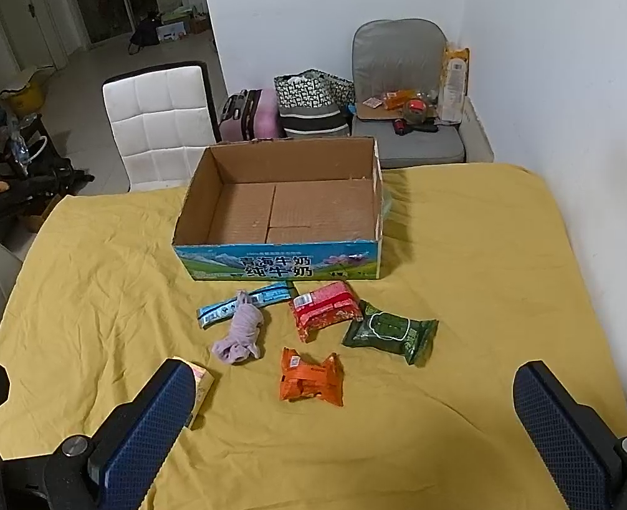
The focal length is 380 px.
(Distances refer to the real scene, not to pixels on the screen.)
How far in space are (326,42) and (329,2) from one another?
0.168 m

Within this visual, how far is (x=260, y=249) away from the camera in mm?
569

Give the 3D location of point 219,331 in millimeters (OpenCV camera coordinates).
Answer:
(-152, 121, 595)

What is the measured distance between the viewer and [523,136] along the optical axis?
31.31 inches

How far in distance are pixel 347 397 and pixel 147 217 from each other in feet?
1.792

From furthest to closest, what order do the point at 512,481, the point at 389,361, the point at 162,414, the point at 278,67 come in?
the point at 278,67, the point at 389,361, the point at 512,481, the point at 162,414

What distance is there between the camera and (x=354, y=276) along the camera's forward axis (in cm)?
61.4

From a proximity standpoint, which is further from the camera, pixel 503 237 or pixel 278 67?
pixel 278 67

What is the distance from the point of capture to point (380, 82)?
134.7cm

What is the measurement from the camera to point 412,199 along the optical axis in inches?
28.06

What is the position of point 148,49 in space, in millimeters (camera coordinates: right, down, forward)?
(-1763, -2096, 3319)

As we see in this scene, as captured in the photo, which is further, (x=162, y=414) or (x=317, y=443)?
(x=317, y=443)

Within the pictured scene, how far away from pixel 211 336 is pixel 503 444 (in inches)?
18.14

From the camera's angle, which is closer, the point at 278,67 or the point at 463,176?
the point at 463,176

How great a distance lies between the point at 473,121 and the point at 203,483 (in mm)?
1236

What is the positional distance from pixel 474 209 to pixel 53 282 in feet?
2.829

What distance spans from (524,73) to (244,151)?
669 millimetres

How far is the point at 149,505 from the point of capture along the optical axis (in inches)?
16.90

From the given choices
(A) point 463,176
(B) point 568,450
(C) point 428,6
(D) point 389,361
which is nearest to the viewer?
(B) point 568,450

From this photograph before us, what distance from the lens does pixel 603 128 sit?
46.6 cm

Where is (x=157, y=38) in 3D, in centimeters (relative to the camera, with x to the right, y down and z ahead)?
(-169.8, -224.4, 336.0)

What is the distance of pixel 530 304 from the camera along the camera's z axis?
0.532m

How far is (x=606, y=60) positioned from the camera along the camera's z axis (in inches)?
16.49
